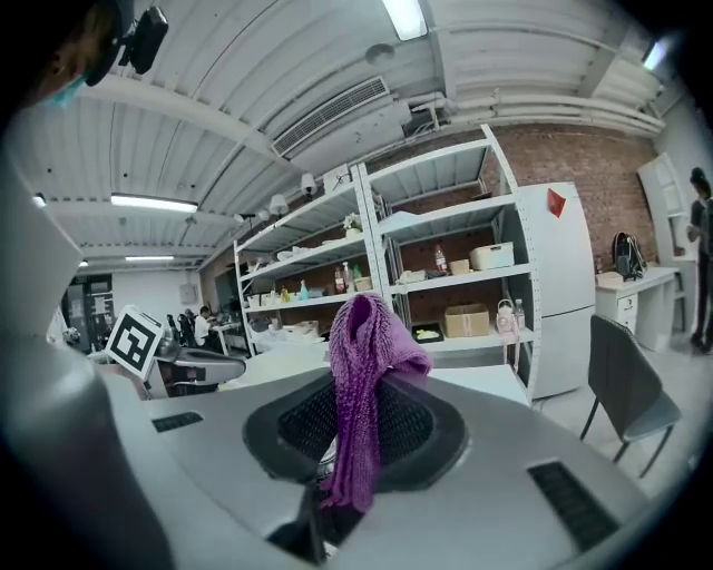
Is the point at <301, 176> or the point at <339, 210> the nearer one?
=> The point at <339, 210>
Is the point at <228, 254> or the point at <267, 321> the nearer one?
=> The point at <267, 321>
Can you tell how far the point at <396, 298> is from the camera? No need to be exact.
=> ~1.7 metres
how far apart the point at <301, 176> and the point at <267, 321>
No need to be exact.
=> ~2.2 metres
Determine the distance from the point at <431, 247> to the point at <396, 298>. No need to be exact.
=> ~0.6 metres
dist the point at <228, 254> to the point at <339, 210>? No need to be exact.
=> ~3.3 metres
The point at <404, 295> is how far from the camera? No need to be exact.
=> ~1.7 metres
